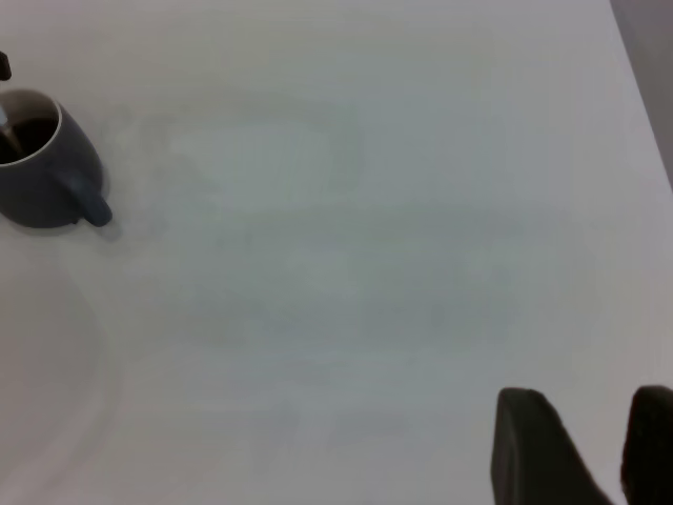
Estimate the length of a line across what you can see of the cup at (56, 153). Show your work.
Physical size ≈ 10.5 cm
Endpoints: (56, 101), (56, 226)
Size in pixels = 226 - 101 = 125 px
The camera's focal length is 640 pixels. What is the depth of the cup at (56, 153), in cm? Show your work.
Distance from the camera = focal length · physical size / size in pixels = 640 · 10.5 / 125 = 53.8 cm
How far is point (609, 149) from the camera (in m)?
0.610
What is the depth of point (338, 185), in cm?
58.4
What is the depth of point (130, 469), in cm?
45.7
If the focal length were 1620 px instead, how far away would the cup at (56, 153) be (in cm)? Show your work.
Distance from the camera = focal length · physical size / size in pixels = 1620 · 10.5 / 125 = 136.1 cm
